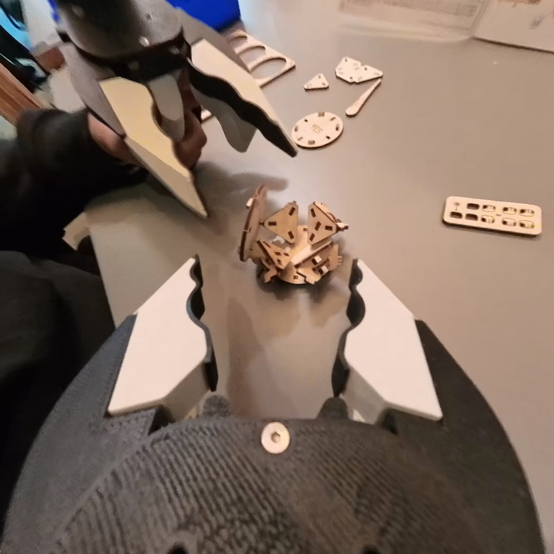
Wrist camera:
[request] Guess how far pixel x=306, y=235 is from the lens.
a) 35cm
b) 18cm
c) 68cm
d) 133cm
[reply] b) 18cm
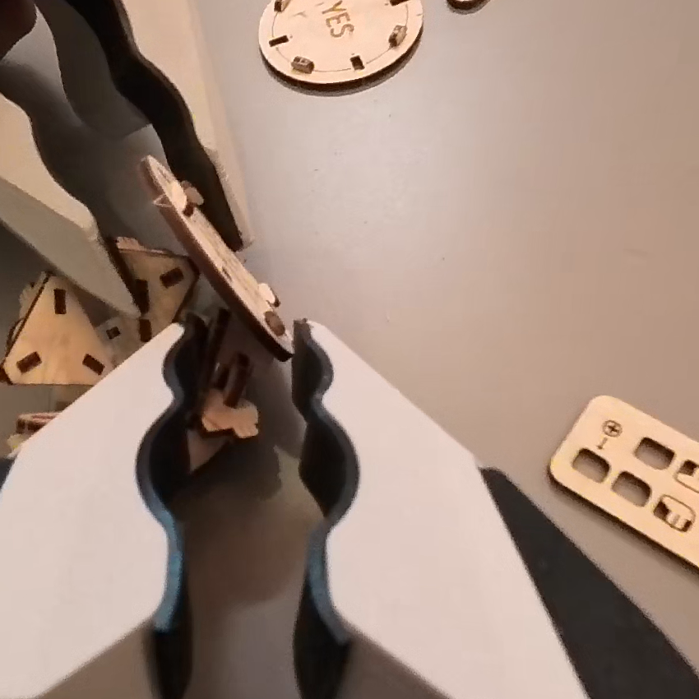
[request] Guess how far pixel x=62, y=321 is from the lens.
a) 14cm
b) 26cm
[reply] a) 14cm
